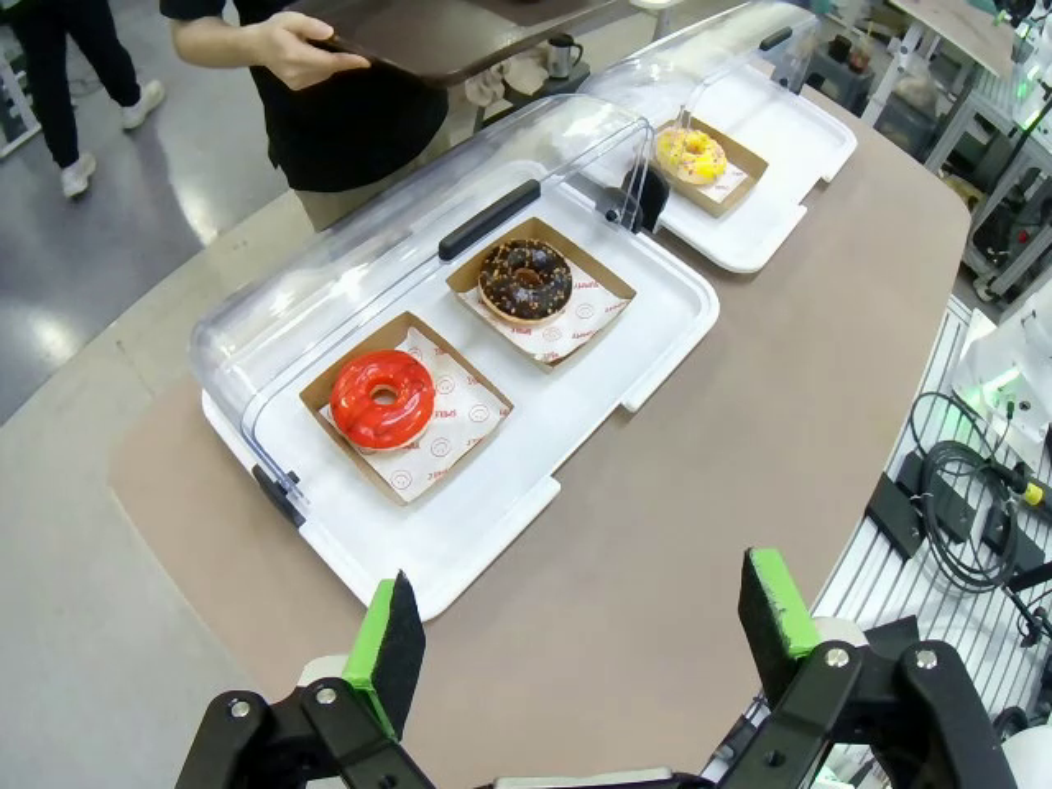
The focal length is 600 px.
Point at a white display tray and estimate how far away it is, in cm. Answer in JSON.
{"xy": [444, 538], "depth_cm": 48.0}
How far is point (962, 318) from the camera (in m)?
0.877
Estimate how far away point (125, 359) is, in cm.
149.7
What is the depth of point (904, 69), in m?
1.693
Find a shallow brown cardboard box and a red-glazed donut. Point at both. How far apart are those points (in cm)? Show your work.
Shallow brown cardboard box: pixel (392, 332), depth ≈ 53.9 cm
Red-glazed donut: pixel (373, 423), depth ≈ 48.1 cm
Gap across the image ≈ 8.2 cm
Depth gap = 53.9 − 48.1 = 5.8 cm
Total distance = √(gap across the image² + depth gap²) = √(8.2² + 5.8²) = 10.0 cm
